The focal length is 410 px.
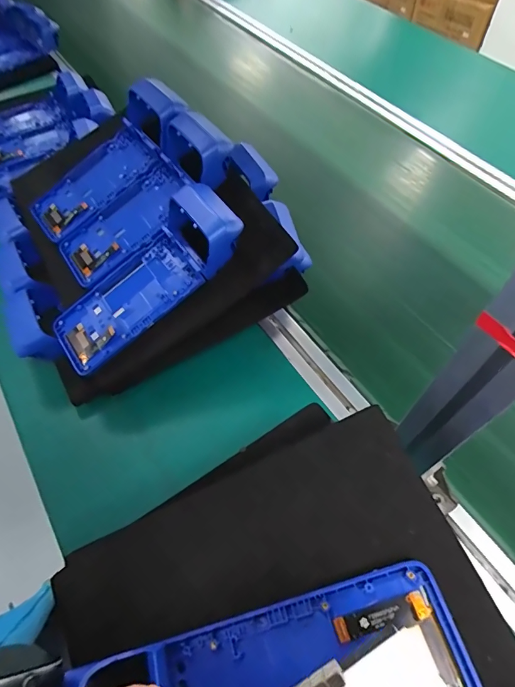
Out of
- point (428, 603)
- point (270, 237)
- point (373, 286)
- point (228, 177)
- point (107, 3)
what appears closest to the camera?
point (428, 603)

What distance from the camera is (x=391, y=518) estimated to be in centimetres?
24.2

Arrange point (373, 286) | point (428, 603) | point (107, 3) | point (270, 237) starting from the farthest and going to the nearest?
point (107, 3)
point (373, 286)
point (270, 237)
point (428, 603)

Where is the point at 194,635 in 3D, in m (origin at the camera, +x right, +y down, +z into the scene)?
(-0.038, 0.173, 0.241)

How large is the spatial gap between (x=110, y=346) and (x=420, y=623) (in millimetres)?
352

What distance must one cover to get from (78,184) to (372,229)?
28.02 inches

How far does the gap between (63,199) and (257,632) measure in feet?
1.727

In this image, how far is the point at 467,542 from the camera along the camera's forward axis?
388 mm

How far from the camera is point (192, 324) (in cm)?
43.0

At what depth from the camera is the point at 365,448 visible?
26.0cm

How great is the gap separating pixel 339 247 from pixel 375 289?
16.0 cm

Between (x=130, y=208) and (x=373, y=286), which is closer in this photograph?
(x=130, y=208)

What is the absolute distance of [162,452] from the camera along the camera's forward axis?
0.447 meters

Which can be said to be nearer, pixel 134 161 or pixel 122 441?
pixel 122 441

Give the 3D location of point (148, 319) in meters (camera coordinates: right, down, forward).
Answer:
(-0.115, -0.025, 0.429)

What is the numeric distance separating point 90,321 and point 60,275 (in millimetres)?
227

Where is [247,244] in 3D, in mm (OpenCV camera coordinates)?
(-11, -110, 451)

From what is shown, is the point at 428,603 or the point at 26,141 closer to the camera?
the point at 428,603

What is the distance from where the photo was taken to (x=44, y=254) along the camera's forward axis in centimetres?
58.1

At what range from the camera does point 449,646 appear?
8.19 inches

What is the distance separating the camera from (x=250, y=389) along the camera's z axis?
0.459 m

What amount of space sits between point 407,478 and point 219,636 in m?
0.144

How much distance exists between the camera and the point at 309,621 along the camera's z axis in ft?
0.747
